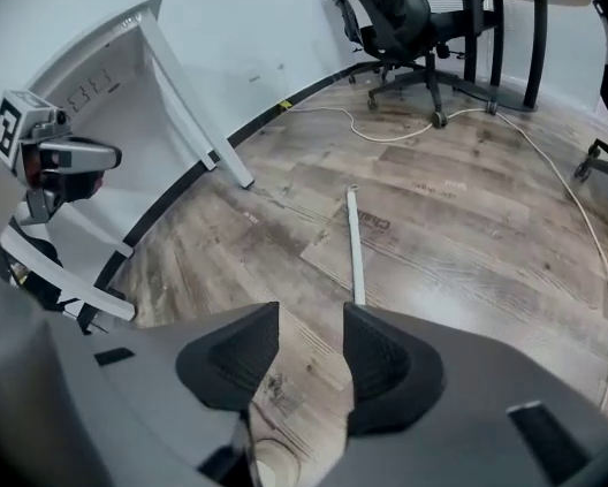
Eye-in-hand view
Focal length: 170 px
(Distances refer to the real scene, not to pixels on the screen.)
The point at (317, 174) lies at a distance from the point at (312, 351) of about 51.4 centimeters.
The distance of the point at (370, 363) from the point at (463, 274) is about 32.3 centimeters.
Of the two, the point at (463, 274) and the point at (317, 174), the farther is the point at (317, 174).
